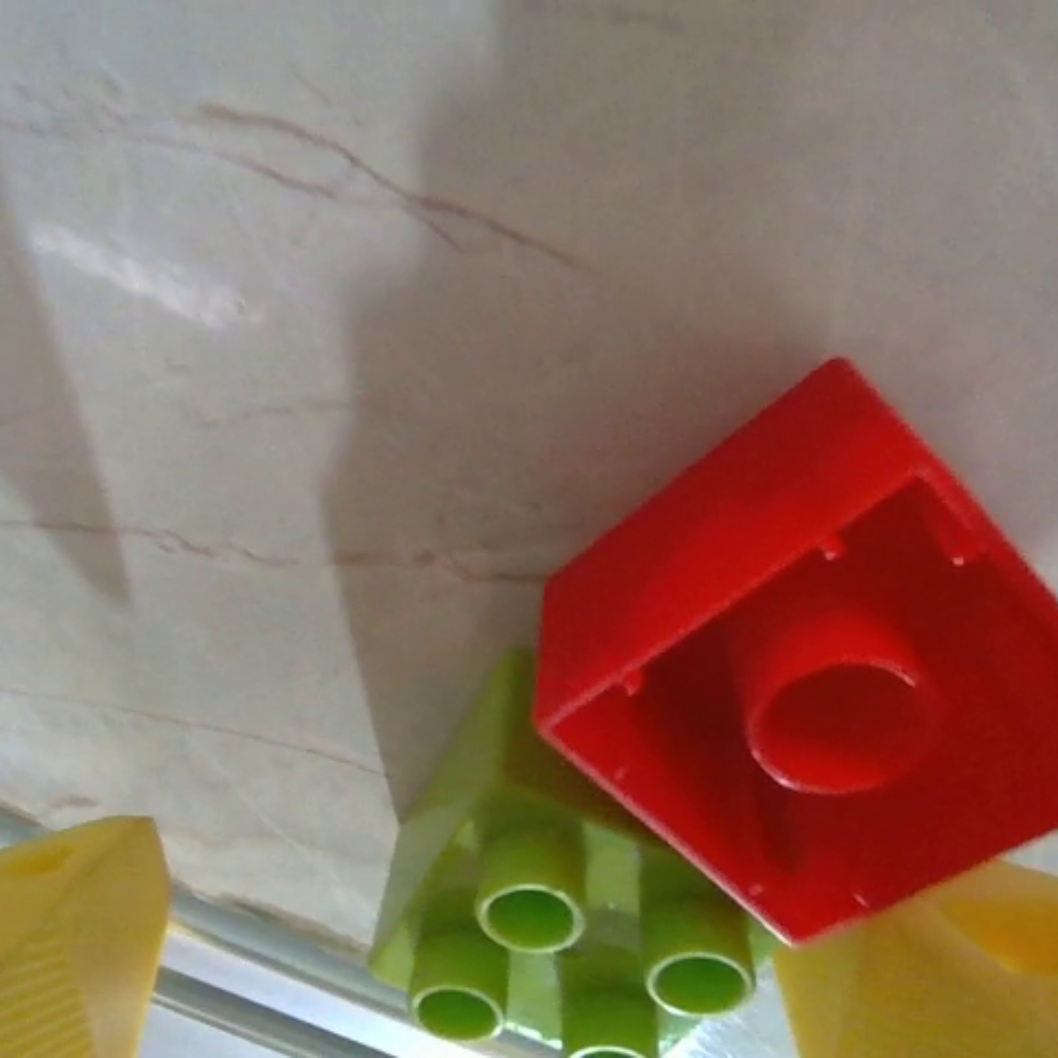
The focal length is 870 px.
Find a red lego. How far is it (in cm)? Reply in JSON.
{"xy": [805, 662], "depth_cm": 5.8}
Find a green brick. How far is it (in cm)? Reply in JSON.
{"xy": [541, 915], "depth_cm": 7.9}
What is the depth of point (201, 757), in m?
0.102
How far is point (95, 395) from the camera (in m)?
0.081
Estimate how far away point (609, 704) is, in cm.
6.7
